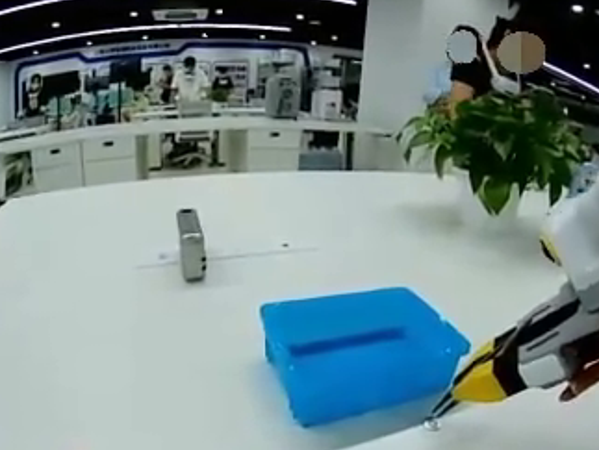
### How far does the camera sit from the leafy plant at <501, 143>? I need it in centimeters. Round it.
63

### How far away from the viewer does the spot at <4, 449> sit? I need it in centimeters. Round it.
21

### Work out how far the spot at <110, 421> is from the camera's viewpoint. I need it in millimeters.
270

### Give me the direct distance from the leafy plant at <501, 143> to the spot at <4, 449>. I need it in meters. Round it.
0.81

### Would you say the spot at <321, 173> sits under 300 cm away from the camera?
Yes.

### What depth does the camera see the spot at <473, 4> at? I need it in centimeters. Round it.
275

